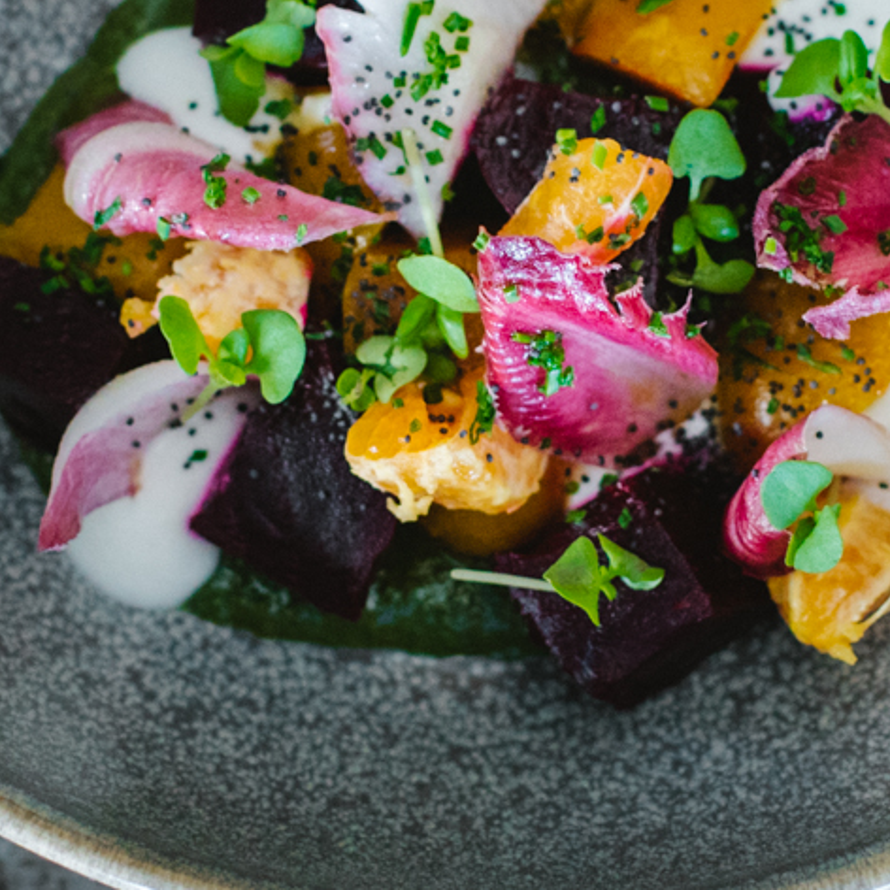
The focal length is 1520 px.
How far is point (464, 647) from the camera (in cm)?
20.5
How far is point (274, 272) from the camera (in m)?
0.186
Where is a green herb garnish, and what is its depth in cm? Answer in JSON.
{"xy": [862, 83], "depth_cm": 18.5}
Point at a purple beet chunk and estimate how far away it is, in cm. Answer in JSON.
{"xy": [300, 498], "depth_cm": 19.0}
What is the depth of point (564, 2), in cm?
20.6
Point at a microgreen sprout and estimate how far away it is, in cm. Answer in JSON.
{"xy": [278, 27], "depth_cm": 19.2}
